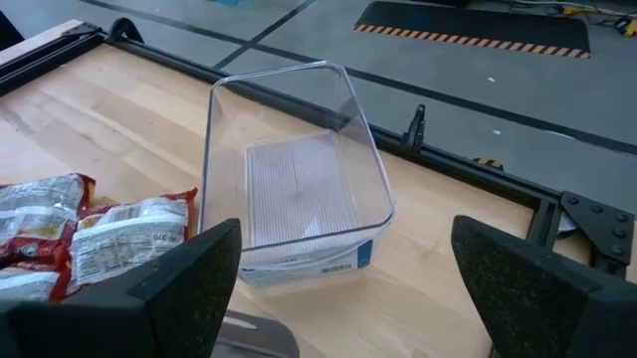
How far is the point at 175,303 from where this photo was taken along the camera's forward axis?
6.6 cm

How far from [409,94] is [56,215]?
5.815ft

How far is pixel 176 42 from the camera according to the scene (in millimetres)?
2538

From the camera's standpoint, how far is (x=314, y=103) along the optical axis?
1.469 ft

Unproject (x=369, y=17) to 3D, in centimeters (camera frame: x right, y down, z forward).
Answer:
(40.2, -125.0, 249.2)

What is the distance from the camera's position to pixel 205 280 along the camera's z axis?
0.258ft

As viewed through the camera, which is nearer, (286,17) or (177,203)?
(177,203)

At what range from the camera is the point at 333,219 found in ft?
1.184

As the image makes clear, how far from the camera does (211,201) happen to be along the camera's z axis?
11.19 inches

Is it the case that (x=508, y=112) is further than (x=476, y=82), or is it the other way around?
(x=476, y=82)

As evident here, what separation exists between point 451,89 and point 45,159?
185.3 cm

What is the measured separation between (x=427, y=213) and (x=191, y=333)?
0.319 metres

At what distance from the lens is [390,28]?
2348mm

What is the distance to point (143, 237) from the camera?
0.321 meters

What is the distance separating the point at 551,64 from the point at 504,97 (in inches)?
18.33

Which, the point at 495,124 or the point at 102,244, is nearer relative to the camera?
the point at 102,244

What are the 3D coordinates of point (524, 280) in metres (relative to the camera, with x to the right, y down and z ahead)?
(0.048, 0.024, 0.074)
